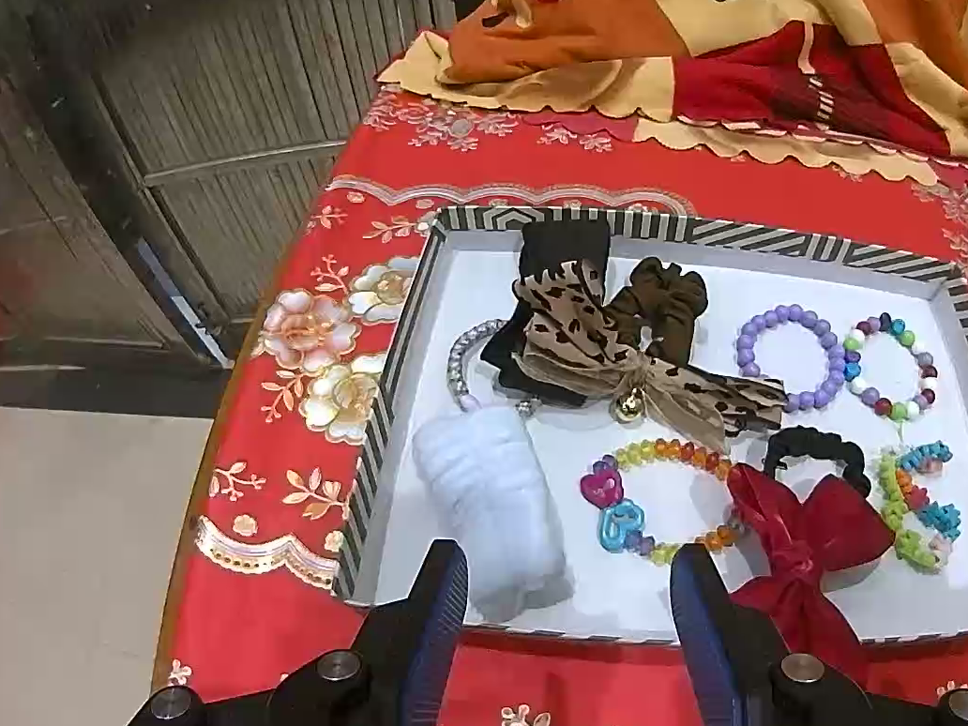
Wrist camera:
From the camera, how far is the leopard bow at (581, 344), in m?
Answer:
About 0.26 metres from the camera.
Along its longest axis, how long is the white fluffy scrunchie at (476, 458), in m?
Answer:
It measures roughly 0.08 metres.
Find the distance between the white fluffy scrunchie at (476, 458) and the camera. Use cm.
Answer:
23 centimetres or so.
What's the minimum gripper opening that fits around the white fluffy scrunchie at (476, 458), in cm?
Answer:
Roughly 4 centimetres.
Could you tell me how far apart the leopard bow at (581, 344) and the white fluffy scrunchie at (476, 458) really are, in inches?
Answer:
It's about 3 inches.
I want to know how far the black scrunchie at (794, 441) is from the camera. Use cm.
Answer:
The camera is 26 centimetres from the black scrunchie at (794, 441).
